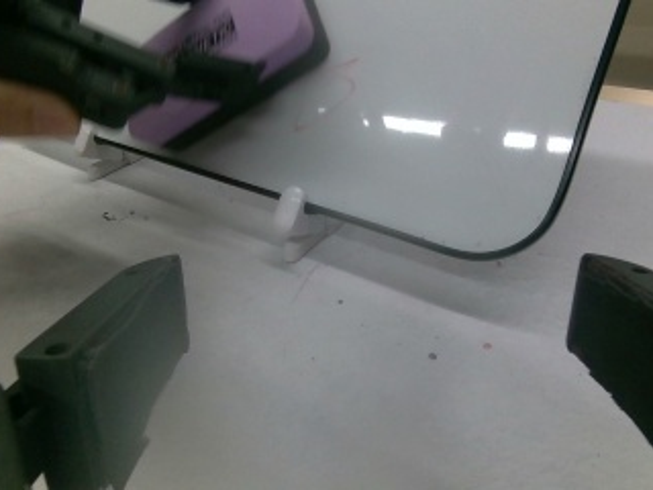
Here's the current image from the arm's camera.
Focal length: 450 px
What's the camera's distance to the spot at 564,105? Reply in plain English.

Estimated at 15.9 cm.

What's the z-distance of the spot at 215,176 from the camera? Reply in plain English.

It's roughly 23.6 cm from the lens.

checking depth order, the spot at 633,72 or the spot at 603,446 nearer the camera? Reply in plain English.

It's the spot at 603,446.

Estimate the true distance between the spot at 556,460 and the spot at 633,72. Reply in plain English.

Estimated: 147.7 cm.

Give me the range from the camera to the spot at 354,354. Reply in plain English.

I'd say 17.1 cm.

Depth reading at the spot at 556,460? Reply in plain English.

Depth: 13.3 cm.

